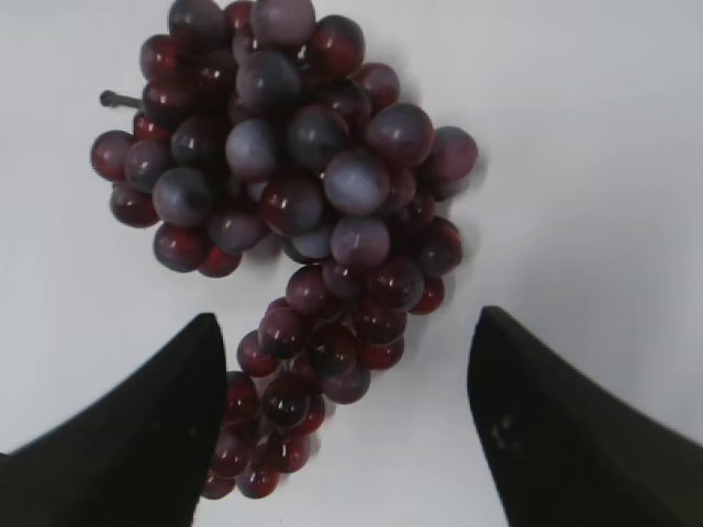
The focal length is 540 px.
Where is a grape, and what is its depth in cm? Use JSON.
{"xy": [296, 209], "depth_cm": 15.3}
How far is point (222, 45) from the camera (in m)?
0.17
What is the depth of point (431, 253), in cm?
17.3
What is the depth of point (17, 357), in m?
0.24
